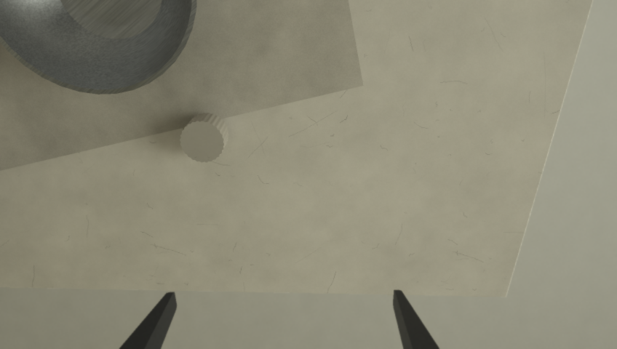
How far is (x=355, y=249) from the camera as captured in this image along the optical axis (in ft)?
1.197

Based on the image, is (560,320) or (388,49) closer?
(388,49)

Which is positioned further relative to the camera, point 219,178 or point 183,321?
point 183,321

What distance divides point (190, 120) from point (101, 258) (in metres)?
0.155

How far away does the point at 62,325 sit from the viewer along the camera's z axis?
1.514 meters

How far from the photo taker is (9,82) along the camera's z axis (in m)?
0.298

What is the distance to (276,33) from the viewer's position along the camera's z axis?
290 mm

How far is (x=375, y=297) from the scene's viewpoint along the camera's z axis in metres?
1.501

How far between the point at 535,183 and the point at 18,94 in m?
0.408

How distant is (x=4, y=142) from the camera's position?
0.316 m

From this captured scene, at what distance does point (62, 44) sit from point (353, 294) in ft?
4.490

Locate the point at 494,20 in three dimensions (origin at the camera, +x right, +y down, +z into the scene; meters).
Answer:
(0.132, -0.109, 0.292)

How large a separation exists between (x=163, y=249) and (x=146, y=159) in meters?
0.084

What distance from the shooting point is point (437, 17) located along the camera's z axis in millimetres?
290

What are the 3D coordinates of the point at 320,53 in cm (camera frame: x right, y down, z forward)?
(0.9, -8.7, 29.6)

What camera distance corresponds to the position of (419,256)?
0.370 metres

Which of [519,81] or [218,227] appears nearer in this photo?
[519,81]

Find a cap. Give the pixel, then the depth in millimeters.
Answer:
(204, 137), 295 millimeters
